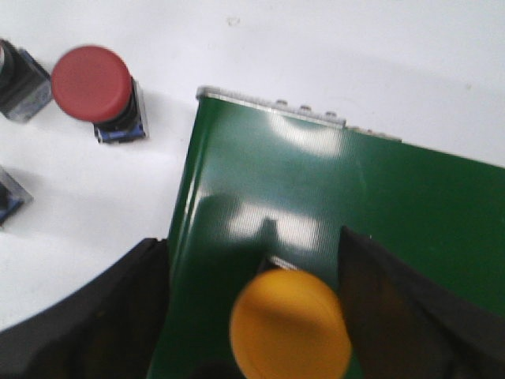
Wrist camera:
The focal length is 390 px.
Compared to the dark red-capped button at (90, 78), does the yellow button at (288, 333) lie to the left or the right in this wrist-camera image?
right
in the picture, is the yellow button at (288, 333) down or up relative to the dark red-capped button at (90, 78)?
down
Estimate the width of the dark red-capped button at (90, 78): is it below 0.9 inches? Yes or no?
no
In comparison to the dark red-capped button at (90, 78), how is the yellow button at (288, 333) placed relative to the camera: farther or closer?
closer
